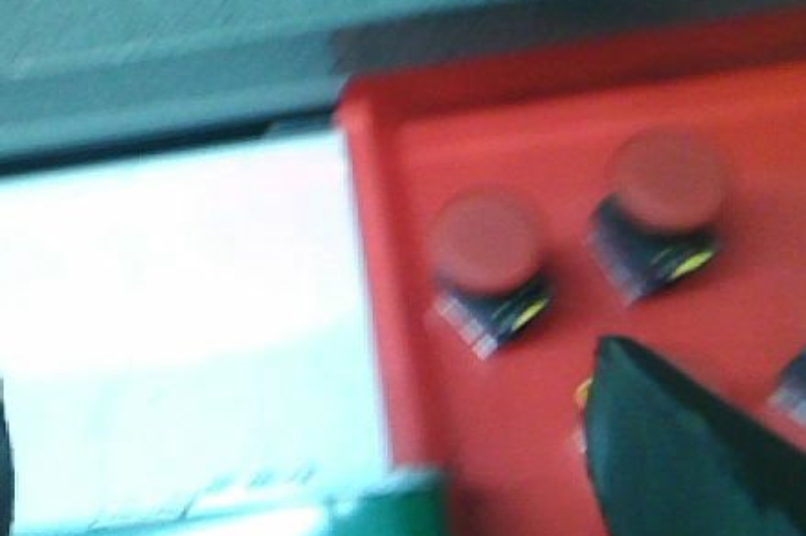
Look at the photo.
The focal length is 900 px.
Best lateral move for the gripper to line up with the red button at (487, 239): right.
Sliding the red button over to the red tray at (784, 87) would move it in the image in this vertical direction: up.
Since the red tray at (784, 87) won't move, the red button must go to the right in the image to meet it.
